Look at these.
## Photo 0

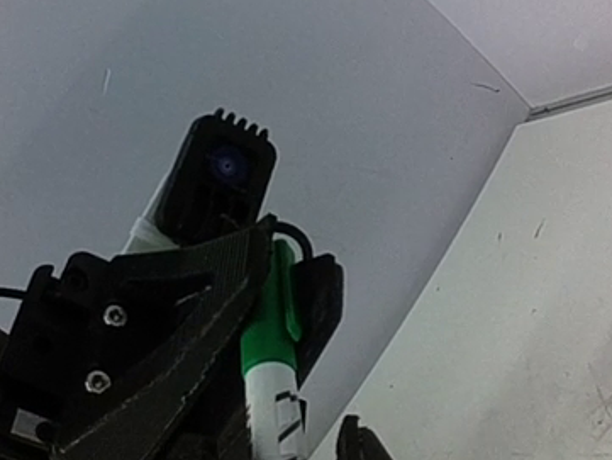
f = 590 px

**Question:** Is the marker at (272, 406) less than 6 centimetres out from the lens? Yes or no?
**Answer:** no

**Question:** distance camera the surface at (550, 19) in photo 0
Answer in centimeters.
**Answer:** roughly 65.3 centimetres

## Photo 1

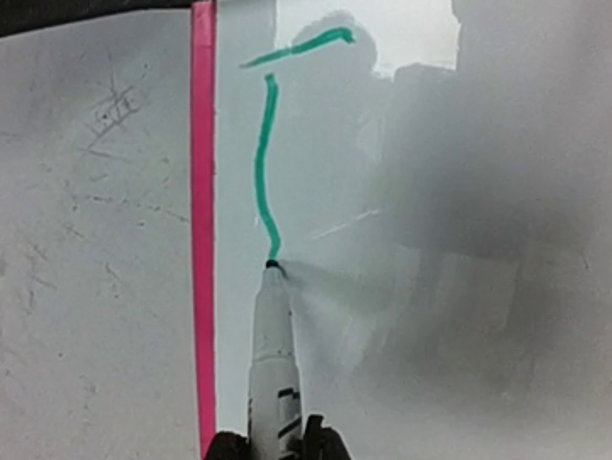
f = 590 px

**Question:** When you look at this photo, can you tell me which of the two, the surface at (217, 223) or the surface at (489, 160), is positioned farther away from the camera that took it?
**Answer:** the surface at (217, 223)

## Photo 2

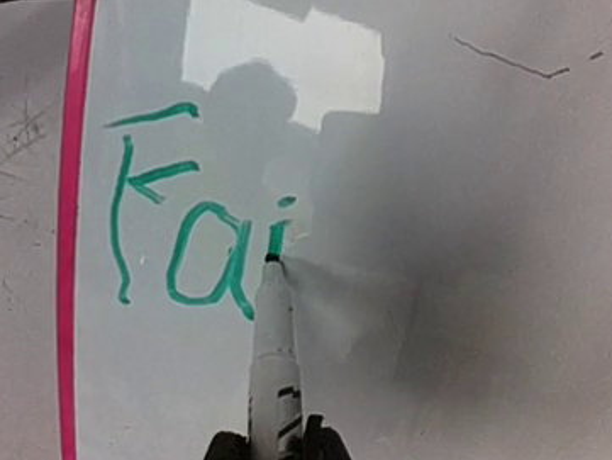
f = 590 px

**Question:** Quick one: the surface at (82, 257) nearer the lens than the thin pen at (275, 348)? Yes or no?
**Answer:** no

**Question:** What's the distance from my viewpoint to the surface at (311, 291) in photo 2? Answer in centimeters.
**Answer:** roughly 14.0 centimetres

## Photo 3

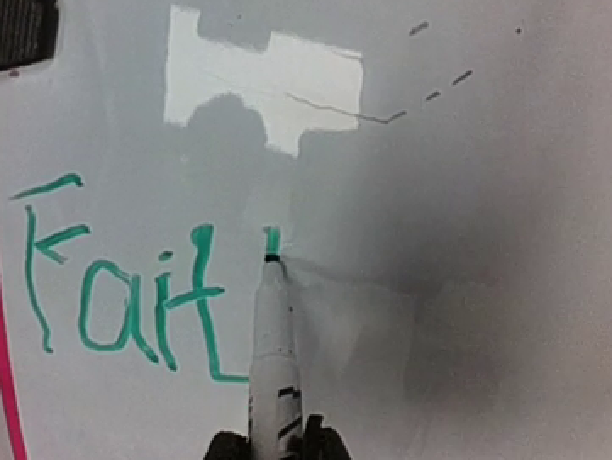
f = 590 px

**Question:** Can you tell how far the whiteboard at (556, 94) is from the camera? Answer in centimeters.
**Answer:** roughly 11.5 centimetres

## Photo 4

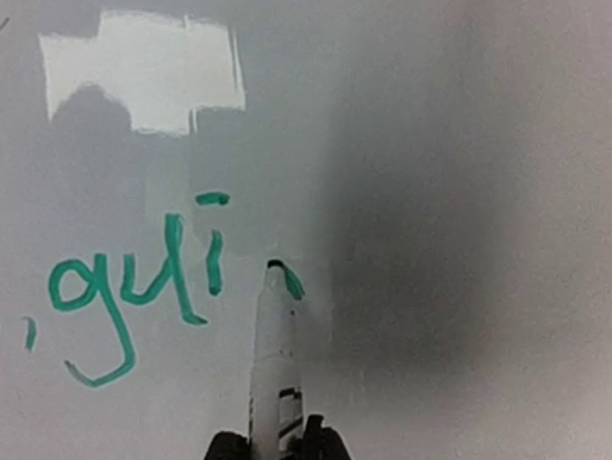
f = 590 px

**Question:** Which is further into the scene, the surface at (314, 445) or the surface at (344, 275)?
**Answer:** the surface at (344, 275)

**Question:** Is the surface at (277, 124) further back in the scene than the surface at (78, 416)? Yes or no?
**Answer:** no

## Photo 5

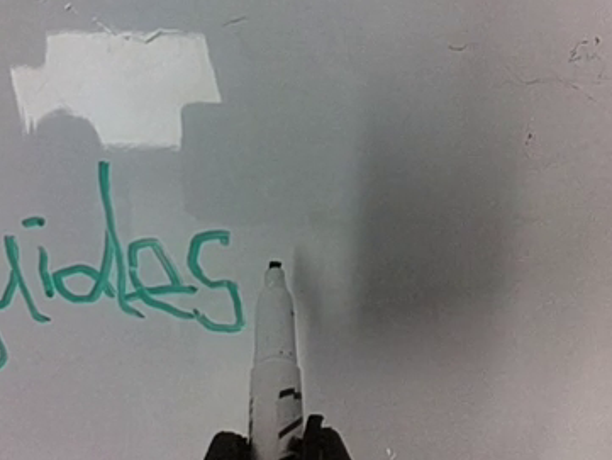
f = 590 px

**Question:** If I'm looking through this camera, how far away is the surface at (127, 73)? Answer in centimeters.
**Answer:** roughly 14.6 centimetres

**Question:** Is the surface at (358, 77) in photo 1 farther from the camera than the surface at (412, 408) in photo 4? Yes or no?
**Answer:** no

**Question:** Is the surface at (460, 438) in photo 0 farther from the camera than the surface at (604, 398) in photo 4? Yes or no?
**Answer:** yes

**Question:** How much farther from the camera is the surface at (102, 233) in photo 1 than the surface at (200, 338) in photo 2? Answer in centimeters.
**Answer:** 15.9 centimetres

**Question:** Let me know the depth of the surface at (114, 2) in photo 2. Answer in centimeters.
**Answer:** roughly 12.0 centimetres

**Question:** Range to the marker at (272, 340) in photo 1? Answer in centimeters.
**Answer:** roughly 12.5 centimetres

